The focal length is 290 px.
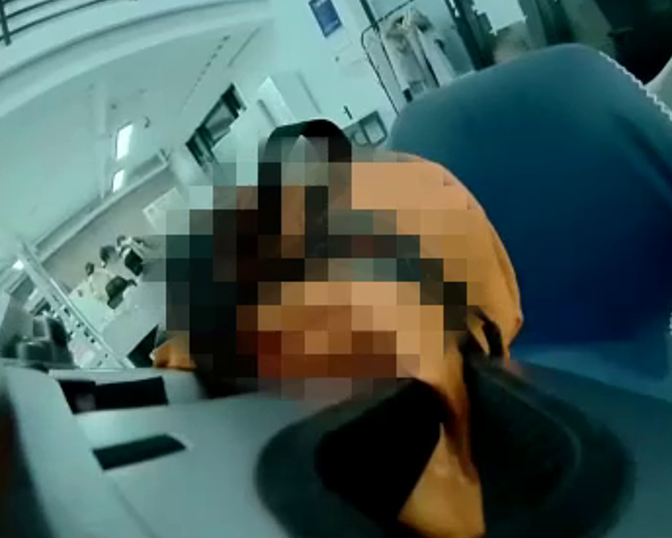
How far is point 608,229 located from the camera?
0.722 ft

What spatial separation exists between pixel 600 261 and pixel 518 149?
166 mm

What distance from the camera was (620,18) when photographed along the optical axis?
26.63 inches

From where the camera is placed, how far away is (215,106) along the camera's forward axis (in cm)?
513.7

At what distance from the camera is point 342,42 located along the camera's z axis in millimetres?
2693

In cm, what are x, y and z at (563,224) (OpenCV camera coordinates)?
(24.4, -4.3, 25.5)

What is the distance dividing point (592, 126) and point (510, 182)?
111mm

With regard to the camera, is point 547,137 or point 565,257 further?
point 565,257

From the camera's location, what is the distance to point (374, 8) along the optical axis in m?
2.522

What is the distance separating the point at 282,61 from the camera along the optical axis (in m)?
3.361

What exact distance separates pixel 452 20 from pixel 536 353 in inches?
117.79

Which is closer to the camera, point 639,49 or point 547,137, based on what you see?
point 547,137

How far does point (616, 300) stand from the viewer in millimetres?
258

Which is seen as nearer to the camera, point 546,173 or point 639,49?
point 546,173

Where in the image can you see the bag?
(469, 243)

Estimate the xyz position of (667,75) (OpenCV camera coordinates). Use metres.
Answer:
(0.619, -0.374, 0.249)

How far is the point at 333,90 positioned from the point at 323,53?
1.450 feet

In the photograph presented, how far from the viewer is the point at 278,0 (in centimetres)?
280.6
